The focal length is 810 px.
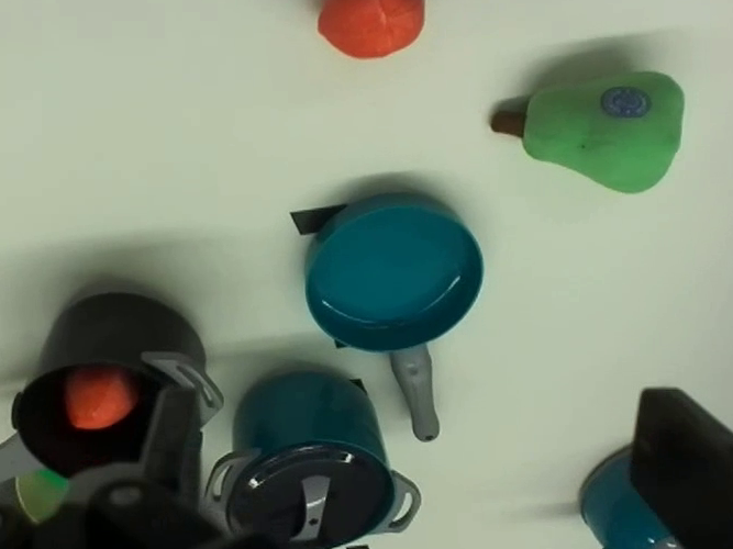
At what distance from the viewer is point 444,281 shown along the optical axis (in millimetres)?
548

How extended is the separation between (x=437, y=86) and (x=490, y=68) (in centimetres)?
3.1

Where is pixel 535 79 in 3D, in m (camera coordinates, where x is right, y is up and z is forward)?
(0.095, 0.111, 0.486)

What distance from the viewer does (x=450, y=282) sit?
54.9 cm

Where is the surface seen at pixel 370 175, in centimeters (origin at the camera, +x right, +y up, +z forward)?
(0.1, 6.1, 50.3)

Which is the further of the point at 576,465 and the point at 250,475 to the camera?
the point at 576,465

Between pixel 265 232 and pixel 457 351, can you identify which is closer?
pixel 265 232

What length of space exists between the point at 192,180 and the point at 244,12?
10.5 centimetres

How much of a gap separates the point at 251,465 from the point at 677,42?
0.35m

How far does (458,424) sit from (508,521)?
133mm

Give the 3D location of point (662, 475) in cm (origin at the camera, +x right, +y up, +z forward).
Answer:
(5.3, -3.7, 15.5)

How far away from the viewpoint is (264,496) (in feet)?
1.71

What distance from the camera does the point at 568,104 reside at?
463 mm

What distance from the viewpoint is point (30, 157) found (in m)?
0.46

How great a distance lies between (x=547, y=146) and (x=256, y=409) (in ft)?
0.83

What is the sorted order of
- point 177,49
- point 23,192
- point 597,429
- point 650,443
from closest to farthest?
point 650,443 → point 177,49 → point 23,192 → point 597,429

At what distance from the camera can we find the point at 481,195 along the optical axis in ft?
1.72

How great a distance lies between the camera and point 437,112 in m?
0.49

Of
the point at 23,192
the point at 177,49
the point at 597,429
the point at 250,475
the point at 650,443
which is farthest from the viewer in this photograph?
the point at 597,429

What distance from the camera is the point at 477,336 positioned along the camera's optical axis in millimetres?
589

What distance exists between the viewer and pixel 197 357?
49.8 centimetres

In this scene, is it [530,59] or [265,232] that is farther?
[265,232]

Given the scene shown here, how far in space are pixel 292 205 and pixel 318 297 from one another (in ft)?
0.22
